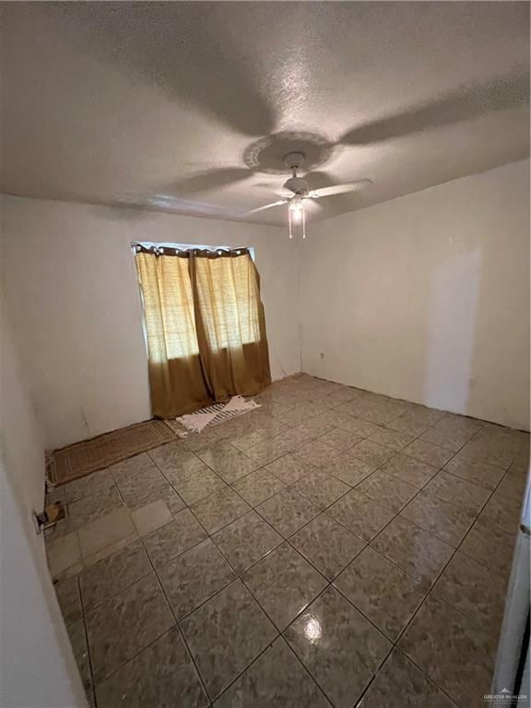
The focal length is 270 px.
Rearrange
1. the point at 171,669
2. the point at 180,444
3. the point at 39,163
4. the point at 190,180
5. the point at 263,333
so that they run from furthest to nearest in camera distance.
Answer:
the point at 263,333 > the point at 180,444 > the point at 190,180 > the point at 39,163 > the point at 171,669

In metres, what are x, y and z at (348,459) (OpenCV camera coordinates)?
(0.67, 0.86, 2.16)

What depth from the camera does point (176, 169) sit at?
1847 millimetres

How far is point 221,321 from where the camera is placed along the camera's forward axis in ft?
10.8

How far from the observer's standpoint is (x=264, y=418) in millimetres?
2926

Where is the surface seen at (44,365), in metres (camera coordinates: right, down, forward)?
(-1.96, 0.10, 2.36)

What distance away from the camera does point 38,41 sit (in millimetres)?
892

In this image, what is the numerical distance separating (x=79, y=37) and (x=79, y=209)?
1824mm

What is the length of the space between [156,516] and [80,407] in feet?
4.83

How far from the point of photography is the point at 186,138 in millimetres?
1498

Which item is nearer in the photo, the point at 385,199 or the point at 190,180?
the point at 190,180

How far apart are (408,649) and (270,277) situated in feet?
11.6

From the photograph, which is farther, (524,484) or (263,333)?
(263,333)

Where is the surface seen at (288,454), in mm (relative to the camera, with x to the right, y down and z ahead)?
(192, 859, 2262)

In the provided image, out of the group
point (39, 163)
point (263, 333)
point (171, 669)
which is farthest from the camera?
point (263, 333)

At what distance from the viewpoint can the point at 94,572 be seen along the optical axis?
139 centimetres

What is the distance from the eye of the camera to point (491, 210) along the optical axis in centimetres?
226

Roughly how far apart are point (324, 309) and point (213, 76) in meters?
2.93

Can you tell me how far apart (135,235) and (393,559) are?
3.25 meters

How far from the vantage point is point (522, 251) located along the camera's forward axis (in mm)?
2170

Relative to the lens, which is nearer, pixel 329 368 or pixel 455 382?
pixel 455 382

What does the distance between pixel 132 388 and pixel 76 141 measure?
2.10m

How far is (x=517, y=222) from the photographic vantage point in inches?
85.0
